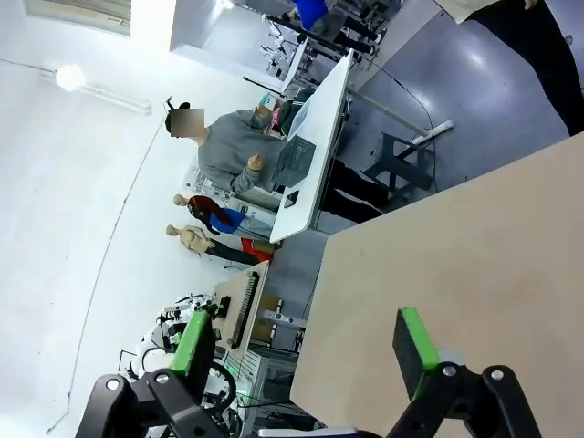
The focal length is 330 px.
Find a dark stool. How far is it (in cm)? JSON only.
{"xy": [386, 161], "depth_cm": 202.6}
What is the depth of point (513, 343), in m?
0.404
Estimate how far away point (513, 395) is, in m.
0.074
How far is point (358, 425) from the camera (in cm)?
65.3
